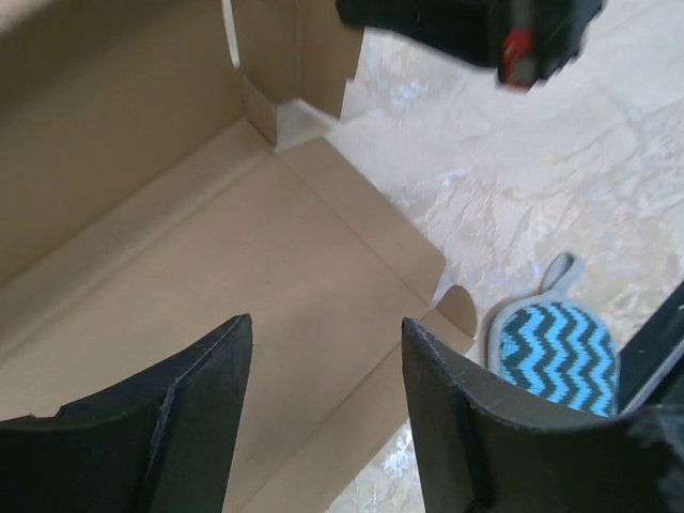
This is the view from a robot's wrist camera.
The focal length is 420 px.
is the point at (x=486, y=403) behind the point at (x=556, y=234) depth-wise nope
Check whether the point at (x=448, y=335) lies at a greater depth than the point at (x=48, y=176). yep
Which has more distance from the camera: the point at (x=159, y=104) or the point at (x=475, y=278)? Comparing how far the point at (x=475, y=278) and the point at (x=159, y=104) are from the camera, the farther is the point at (x=475, y=278).
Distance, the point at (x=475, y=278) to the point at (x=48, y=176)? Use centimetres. Measured point to point, the point at (x=475, y=278) and the point at (x=48, y=176) are 23.2cm apart.
